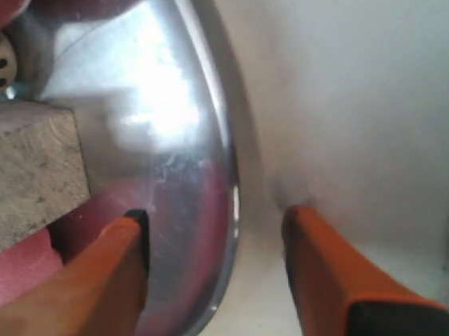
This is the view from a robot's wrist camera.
Hooking the plate at column 143, row 109 and towing it rightward across the picture would take it which way, toward the centre or away from the centre?
Toward the centre.
With the camera's leftward direction counted as positive, is the sideways correction the gripper needs to line up with the cube at column 20, row 166 negative or positive?
Positive.
If the gripper's shell got scuffed by the cube at column 20, row 166, which side, left or right in the camera's view, would the scuff least likely be on?
Right.
